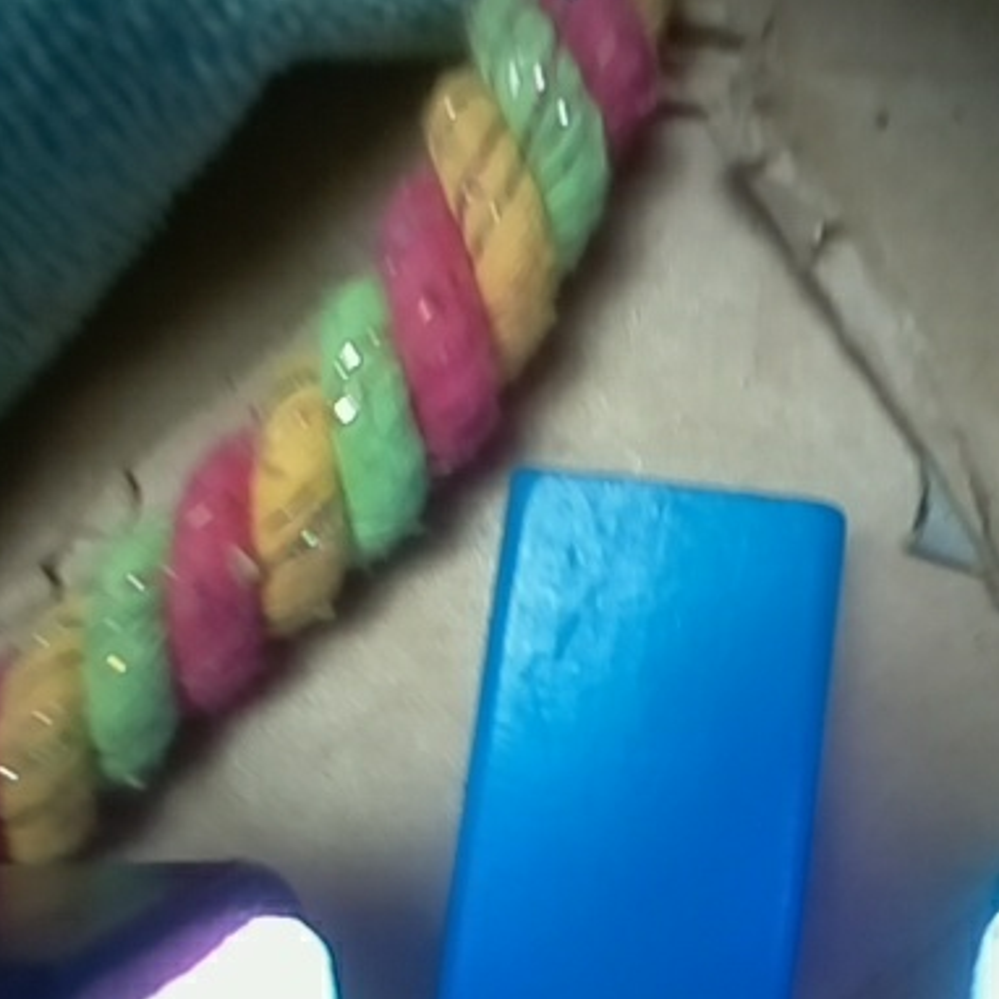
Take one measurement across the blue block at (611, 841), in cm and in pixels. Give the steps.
Actual size: about 3.2 cm
Edge pixels: (464, 822), (803, 867)
Size in pixels = sqrt((803 - 464)^2 + (867 - 822)^2) = 342 px
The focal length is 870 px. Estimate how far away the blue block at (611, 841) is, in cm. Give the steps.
Distance = focal length * actual size / size in pixels = 870 * 3.2 / 342 = 8.1 cm
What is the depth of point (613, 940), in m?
0.079
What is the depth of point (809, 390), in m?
0.094
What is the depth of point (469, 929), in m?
0.080
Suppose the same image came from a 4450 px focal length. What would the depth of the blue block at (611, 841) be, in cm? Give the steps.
Distance = focal length * actual size / size in pixels = 4450 * 3.2 / 342 = 41.6 cm
